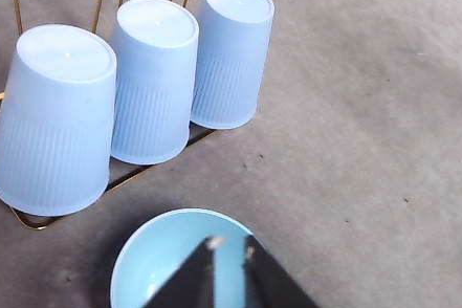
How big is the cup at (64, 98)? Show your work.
Actual size ≈ 12.7 cm
Edge pixels: (38, 214), (81, 29)
Size in the image = sqrt((81 - 38)^2 + (214 - 29)^2) = 190 px
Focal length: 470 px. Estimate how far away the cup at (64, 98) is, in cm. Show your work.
Depth = focal length * actual size / size in the image = 470 * 12.7 / 190 = 31.4 cm
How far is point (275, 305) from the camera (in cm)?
8.6
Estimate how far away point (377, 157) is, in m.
0.54
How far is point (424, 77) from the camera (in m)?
0.67
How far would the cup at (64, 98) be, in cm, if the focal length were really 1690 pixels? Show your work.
Depth = focal length * actual size / size in the image = 1690 * 12.7 / 190 = 113.0 cm
